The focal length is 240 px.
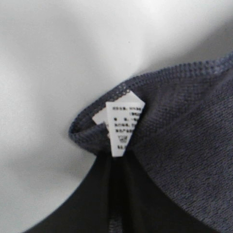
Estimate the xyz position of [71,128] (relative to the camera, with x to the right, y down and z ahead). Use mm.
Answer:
(-22, 6, 118)

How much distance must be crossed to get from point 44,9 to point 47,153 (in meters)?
0.068

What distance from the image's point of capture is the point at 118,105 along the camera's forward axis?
116 mm

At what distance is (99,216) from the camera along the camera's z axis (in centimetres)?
6.7

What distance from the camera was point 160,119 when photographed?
122mm

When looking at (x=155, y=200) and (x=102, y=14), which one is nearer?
(x=155, y=200)

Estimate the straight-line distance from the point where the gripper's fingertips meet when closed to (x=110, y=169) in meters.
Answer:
0.021

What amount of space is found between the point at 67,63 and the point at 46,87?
0.015 meters

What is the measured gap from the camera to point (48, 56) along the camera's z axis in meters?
0.114

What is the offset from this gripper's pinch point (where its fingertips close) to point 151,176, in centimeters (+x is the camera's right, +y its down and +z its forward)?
(1.9, 0.5, 0.4)

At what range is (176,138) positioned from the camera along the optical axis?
0.128 meters

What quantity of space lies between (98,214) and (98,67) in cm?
7.2

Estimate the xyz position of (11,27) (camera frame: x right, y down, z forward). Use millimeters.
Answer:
(-48, -41, 109)

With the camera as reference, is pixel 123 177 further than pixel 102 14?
No

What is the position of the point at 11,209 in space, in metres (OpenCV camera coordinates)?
(-0.049, 0.044, 0.116)

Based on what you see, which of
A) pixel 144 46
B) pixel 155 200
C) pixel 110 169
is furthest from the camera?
pixel 144 46

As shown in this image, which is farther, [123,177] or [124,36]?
[124,36]

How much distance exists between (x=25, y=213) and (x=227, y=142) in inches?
4.26

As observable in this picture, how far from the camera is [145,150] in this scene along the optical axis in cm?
12.7

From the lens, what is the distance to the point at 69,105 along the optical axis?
117 millimetres

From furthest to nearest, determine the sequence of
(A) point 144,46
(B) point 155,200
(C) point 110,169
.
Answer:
(A) point 144,46 → (C) point 110,169 → (B) point 155,200

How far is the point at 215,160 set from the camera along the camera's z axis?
130 millimetres

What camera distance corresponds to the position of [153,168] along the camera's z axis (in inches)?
4.98

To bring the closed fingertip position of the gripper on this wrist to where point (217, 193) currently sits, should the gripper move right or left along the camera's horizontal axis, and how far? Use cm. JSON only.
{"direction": "right", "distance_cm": 5.4}

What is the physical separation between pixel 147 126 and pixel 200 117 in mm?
30

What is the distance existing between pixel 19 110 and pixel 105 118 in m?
0.041

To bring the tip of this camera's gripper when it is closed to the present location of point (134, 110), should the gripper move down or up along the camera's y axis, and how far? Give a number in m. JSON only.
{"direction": "up", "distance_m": 0.029}
